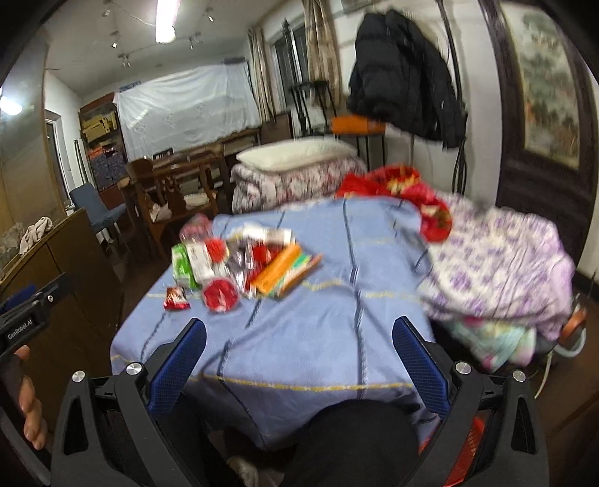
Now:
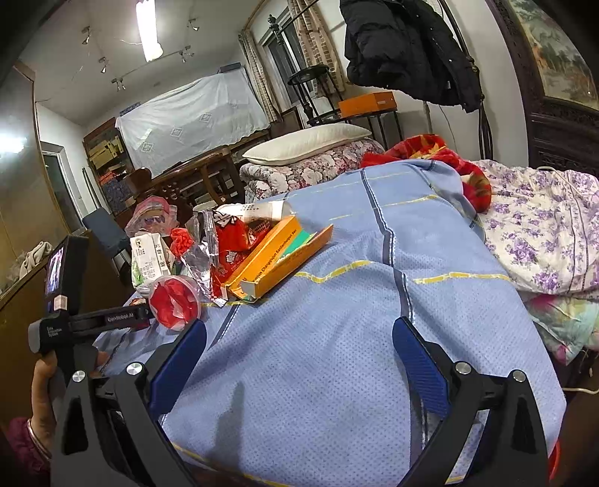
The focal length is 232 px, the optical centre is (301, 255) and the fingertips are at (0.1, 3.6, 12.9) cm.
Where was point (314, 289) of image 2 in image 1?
[310, 293]
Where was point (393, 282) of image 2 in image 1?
[353, 294]
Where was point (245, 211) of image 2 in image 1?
[265, 236]
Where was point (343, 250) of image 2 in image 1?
[329, 272]
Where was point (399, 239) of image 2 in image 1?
[361, 270]
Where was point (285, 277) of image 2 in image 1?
[295, 285]
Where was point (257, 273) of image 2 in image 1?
[275, 279]
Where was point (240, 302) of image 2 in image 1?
[264, 297]
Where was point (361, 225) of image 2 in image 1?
[339, 255]
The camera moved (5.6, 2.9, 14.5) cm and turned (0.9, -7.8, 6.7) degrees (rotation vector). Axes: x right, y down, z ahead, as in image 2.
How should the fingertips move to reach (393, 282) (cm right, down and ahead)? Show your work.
Same point in image 1: (353, 294)
Lens distortion: small
With the camera's turn undone = (353, 294) rotated by (-0.9, 7.8, -6.7) degrees = (392, 291)
Disparity in y = 291 − 282 = 9 px, too small to triangulate
Depth by eye ≈ 15.3 cm
Right of the camera ≈ 6.5 cm
Down from the camera ≈ 1.9 cm
Offset = (right, down, depth) − fingertips = (6.5, 1.9, 15.3) − (0.1, 3.6, 12.9) = (6.4, -1.7, 2.4) cm
Between the fingers? no
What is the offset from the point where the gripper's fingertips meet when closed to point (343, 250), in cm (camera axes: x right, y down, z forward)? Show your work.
Same point in image 1: (329, 272)
Lens distortion: small
With the camera's turn undone = (329, 272) rotated by (-0.9, 7.8, -6.7) degrees = (364, 271)
Disparity in x = 364 − 343 = 21 px
Pixels from centre = 364 − 301 = 63 px
Depth = (focal length × move right − pixels from centre × move ahead) ÷ disparity = (232 × 5.6 − 63 × 14.5) ÷ 21 = (1299.2 − 913.5) ÷ 21 = 385.7 ÷ 21 = 18.4 cm
Right of the camera = (x − centre x) × depth ÷ focal length = (343 − 301) × 18.4 ÷ 232 = 3.3 cm
Down from the camera = (y − centre y) × depth ÷ focal length = (250 − 255) × 18.4 ÷ 232 = -0.4 cm
Offset = (right, down, depth) − fingertips = (3.3, -0.4, 18.4) − (0.1, 3.6, 12.9) = (3.2, -4.0, 5.5) cm
Between the fingers? no
